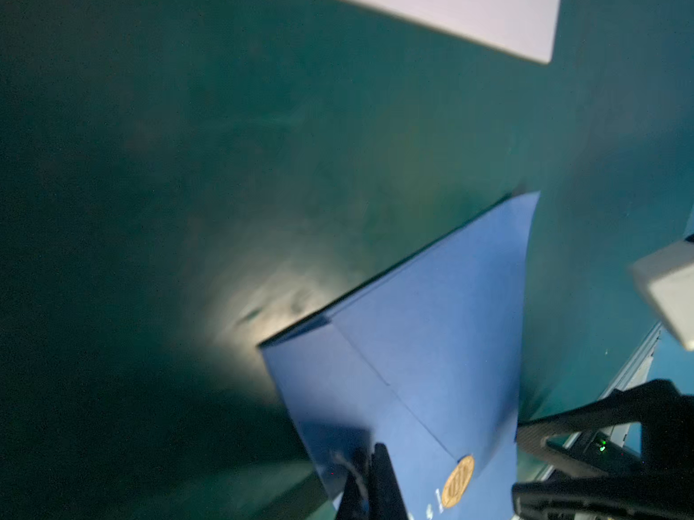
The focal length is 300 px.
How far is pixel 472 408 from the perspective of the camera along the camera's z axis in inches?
5.05

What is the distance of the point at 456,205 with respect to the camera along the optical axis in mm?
91

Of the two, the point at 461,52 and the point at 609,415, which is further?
the point at 609,415

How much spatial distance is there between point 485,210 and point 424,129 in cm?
4.0

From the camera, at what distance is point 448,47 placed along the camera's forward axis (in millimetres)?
74

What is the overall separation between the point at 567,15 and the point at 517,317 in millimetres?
106

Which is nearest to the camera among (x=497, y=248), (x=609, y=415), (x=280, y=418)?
(x=280, y=418)

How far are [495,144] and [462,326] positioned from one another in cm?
6.0

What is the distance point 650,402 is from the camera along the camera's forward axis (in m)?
0.140

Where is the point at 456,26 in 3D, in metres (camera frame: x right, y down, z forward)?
(0.026, -0.052, 0.073)

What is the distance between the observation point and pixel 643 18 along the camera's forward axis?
0.131 meters

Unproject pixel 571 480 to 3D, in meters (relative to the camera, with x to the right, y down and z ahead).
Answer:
(0.103, 0.094, 0.122)

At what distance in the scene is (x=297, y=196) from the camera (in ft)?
0.207

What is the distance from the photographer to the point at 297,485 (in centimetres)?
8.0

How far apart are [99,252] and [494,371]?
144mm

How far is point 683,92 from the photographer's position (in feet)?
0.636

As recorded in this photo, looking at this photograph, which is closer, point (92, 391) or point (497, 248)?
point (92, 391)

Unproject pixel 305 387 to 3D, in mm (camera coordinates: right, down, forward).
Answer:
(-10, 30, 75)

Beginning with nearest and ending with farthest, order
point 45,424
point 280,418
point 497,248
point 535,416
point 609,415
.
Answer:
point 45,424
point 280,418
point 497,248
point 609,415
point 535,416

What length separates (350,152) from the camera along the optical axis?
0.067 metres

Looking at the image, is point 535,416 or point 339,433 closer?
point 339,433

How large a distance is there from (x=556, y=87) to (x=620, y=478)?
151 millimetres

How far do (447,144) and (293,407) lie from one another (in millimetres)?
76
